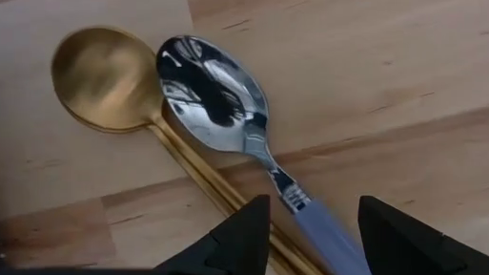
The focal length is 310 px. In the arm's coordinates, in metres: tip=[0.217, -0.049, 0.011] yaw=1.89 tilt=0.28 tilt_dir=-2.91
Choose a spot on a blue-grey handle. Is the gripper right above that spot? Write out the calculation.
Blue-grey handle: pixel (340, 251)
Going straight down, the gripper lands at: (314, 200)
Offset right in the picture ≈ 0.011 m
Offset up in the picture ≈ -0.021 m
Picture right, in the arm's axes = (cos(yaw), sin(yaw)) = (cos(1.89), sin(1.89)) = (-0.314, 0.949)
Picture up, in the arm's axes = (-sin(yaw), cos(yaw)) = (-0.949, -0.314)
Move = offset right × picture right + offset up × picture up = 0.011 × (-0.314, 0.949) + (-0.021) × (-0.949, -0.314) = (0.016, 0.017) m
New position = tip + move = (0.217, -0.049) + (0.016, 0.017) = (0.233, -0.032) m
Length of the move = √(0.016² + 0.017²) = 0.023 m
Lined up (within 0.02 m)? 0.023 ≥ 0.02, so no
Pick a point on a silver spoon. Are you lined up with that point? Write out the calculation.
Silver spoon: pixel (215, 97)
Going straight down, the gripper lands at: (314, 200)
Offset right in the picture ≈ -0.039 m
Offset up in the picture ≈ 0.041 m
Picture right, in the arm's axes = (cos(yaw), sin(yaw)) = (cos(1.89), sin(1.89)) = (-0.314, 0.949)
Picture up, in the arm's axes = (-sin(yaw), cos(yaw)) = (-0.949, -0.314)
Move = offset right × picture right + offset up × picture up = -0.039 × (-0.314, 0.949) + 0.041 × (-0.949, -0.314) = (-0.027, -0.050) m
New position = tip + move = (0.217, -0.049) + (-0.027, -0.050) = (0.190, -0.099) m
Length of the move = √((-0.027)² + (-0.050)²) = 0.057 m
Lined up (within 0.02 m)? 0.057 ≥ 0.02, so no
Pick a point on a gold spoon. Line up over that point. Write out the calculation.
Gold spoon: pixel (103, 63)
Going straight down, the gripper lands at: (314, 200)
Offset right in the picture ≈ -0.081 m
Offset up in the picture ≈ 0.054 m
Picture right, in the arm's axes = (cos(yaw), sin(yaw)) = (cos(1.89), sin(1.89)) = (-0.314, 0.949)
Picture up, in the arm's axes = (-sin(yaw), cos(yaw)) = (-0.949, -0.314)
Move = offset right × picture right + offset up × picture up = -0.081 × (-0.314, 0.949) + 0.054 × (-0.949, -0.314) = (-0.026, -0.094) m
New position = tip + move = (0.217, -0.049) + (-0.026, -0.094) = (0.191, -0.143) m
Length of the move = √((-0.026)² + (-0.094)²) = 0.098 m
Already lined up (within 0.02 m)? 0.098 ≥ 0.02, so no
